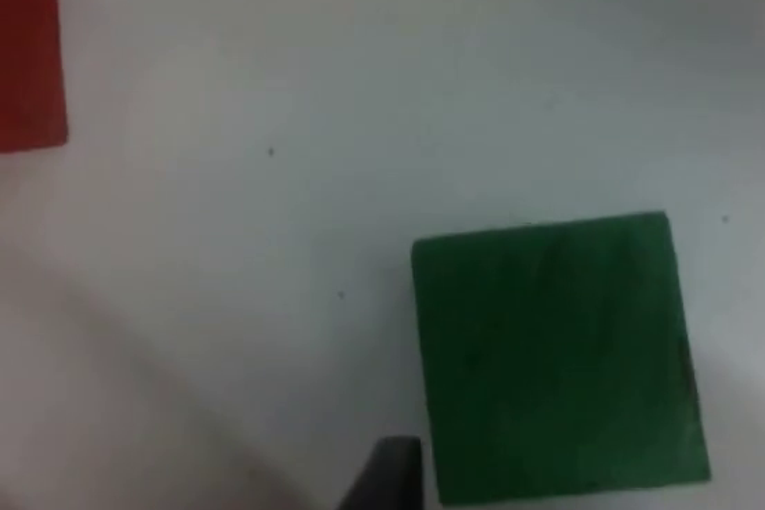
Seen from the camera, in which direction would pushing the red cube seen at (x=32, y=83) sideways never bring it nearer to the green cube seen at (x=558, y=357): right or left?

Left.

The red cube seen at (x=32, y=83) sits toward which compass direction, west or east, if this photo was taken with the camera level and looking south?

East.

